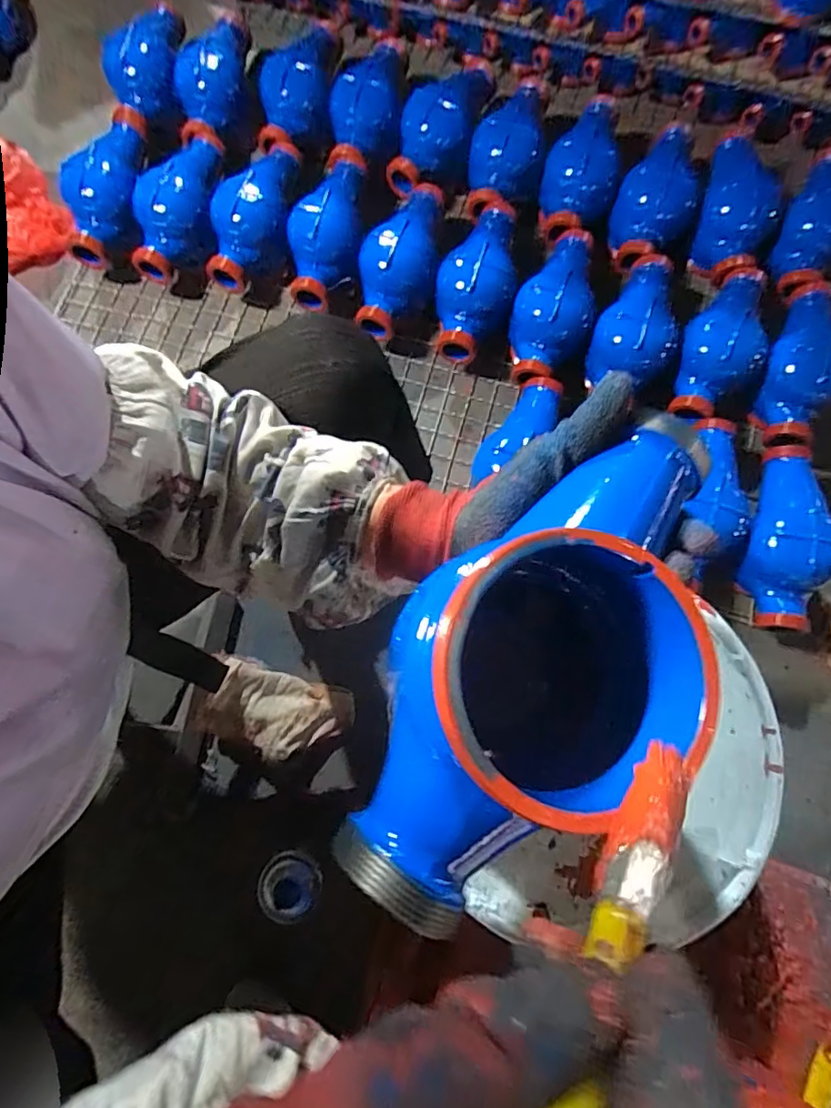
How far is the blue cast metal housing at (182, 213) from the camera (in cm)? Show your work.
Endpoints: (187, 122), (170, 284)
Physical span ≈ 24.1 cm
Span in pixels = √((187 - 170)² + (284 - 122)²) = 163 px
Focal length ≈ 550 px
Depth = focal length × physical span / span in pixels = 550 × 24.1 / 163 = 81.3 cm
